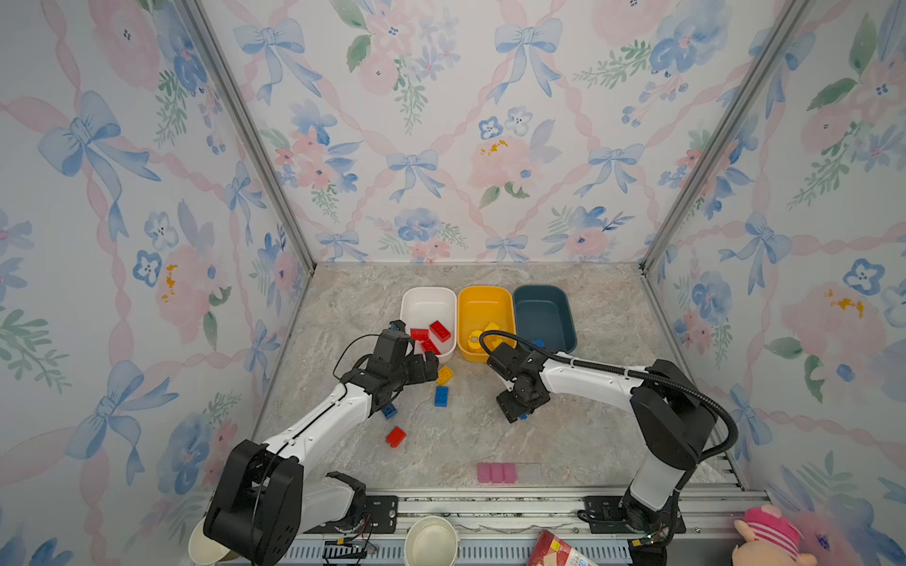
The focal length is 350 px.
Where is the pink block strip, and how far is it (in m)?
(487, 472), 0.805 m
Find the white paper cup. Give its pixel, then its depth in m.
(430, 536), 0.746 m
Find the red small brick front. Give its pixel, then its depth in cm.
(396, 436), 86.3 cm
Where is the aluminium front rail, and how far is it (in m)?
(479, 515), 0.769 m
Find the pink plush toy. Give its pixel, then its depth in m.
(771, 536), 0.674 m
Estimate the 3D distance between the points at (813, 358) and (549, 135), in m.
0.748
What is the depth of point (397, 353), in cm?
68.7
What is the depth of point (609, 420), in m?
0.889
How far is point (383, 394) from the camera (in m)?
0.625
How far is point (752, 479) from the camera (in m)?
0.824
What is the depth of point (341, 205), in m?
1.084
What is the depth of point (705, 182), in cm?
98.1
